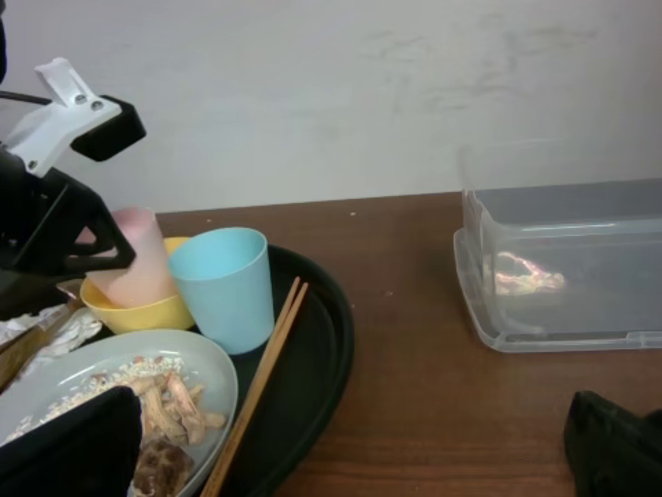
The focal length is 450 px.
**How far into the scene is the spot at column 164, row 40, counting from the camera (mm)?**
About 554 millimeters.

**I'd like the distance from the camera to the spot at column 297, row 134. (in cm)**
59.2 centimeters.

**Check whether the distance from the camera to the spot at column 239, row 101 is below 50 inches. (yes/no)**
Yes.

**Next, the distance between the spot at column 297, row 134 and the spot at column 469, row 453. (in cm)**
They're about 44.5 centimeters apart.

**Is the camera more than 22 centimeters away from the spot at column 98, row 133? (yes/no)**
Yes.

